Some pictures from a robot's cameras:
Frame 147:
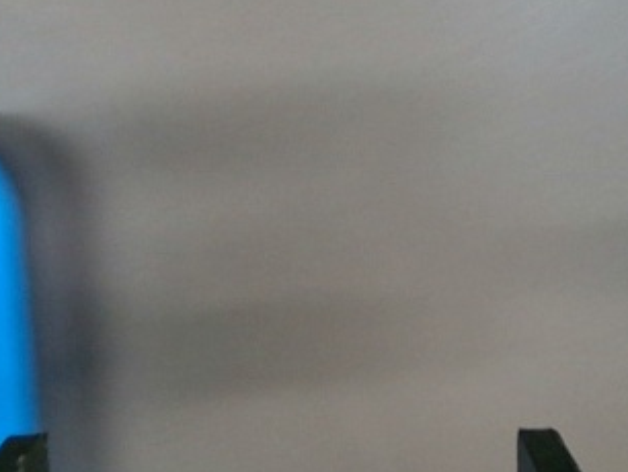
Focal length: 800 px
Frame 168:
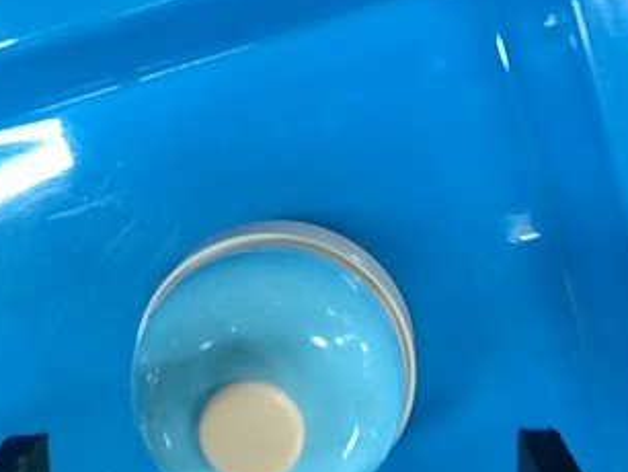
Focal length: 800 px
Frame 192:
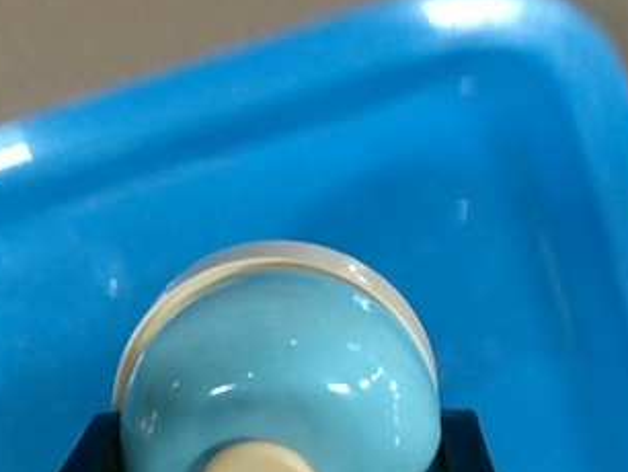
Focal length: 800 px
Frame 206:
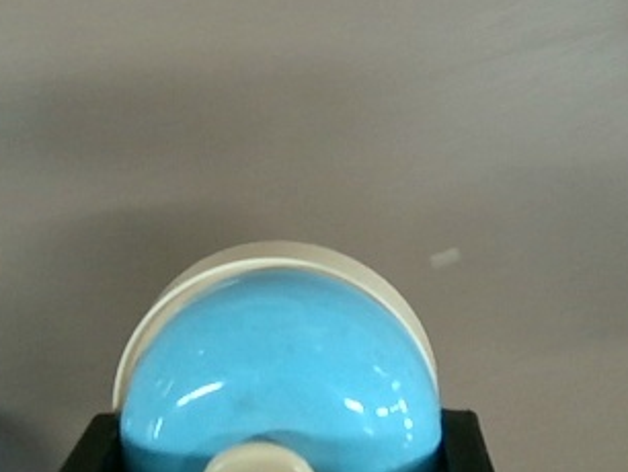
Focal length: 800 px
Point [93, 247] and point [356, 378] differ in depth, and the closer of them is point [356, 378].
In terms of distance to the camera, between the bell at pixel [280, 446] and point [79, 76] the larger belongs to point [79, 76].
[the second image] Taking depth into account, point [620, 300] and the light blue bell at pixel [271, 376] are 7cm apart.
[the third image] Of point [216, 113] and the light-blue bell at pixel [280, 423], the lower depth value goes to the light-blue bell at pixel [280, 423].
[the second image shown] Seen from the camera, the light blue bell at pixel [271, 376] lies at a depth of 15cm.
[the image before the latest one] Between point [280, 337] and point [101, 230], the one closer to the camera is point [280, 337].
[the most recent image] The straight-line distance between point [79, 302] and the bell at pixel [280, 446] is 18cm.
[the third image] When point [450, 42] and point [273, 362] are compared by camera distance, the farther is point [450, 42].
